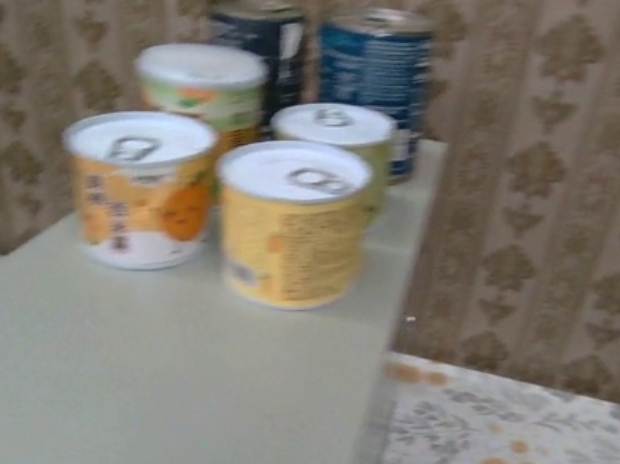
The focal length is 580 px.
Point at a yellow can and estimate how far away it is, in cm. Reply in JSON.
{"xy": [295, 215], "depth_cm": 26.7}
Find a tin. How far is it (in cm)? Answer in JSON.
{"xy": [374, 49], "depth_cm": 38.3}
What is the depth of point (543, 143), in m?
0.657
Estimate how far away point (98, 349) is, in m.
0.254
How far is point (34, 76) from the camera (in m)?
0.761
